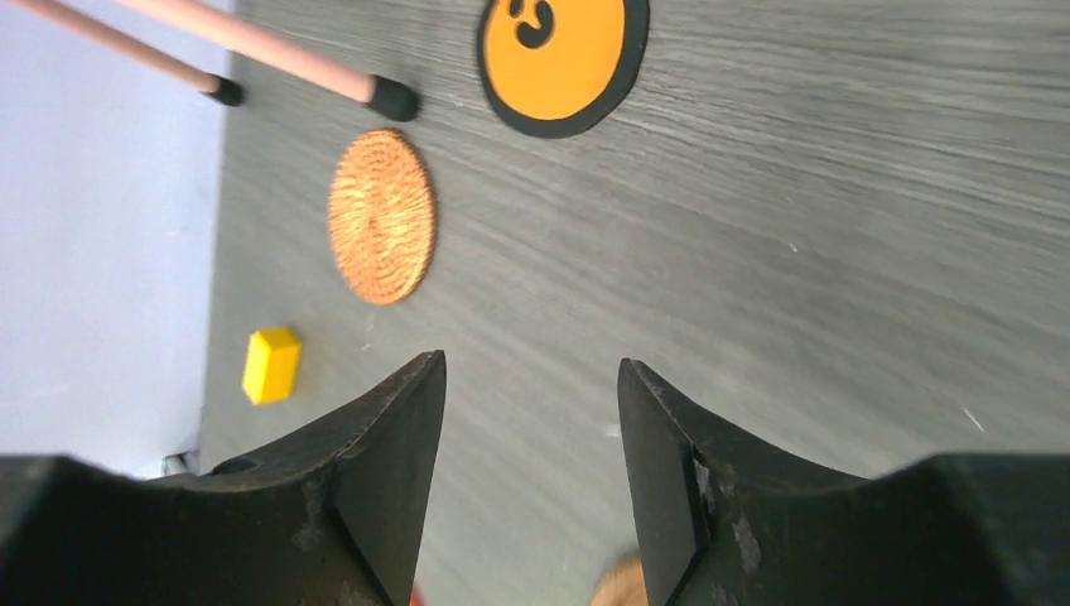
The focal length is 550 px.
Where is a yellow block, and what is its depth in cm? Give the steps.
Pixel: (273, 356)
Edges: (265, 403), (278, 327)
Size in the image = √((278 − 265)² + (403 − 327)²) = 77 px
Actual size ≈ 5.8 cm
Depth = focal length × actual size / size in the image = 550 × 5.8 / 77 = 41.4 cm
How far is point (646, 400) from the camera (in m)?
0.108
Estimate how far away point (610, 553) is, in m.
0.240
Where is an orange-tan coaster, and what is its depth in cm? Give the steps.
Pixel: (380, 207)
Edges: (381, 130), (381, 303)
Size in the image = 303 − 130 = 173 px
Actual size ≈ 10.0 cm
Depth = focal length × actual size / size in the image = 550 × 10.0 / 173 = 31.8 cm
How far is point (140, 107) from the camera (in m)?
0.464
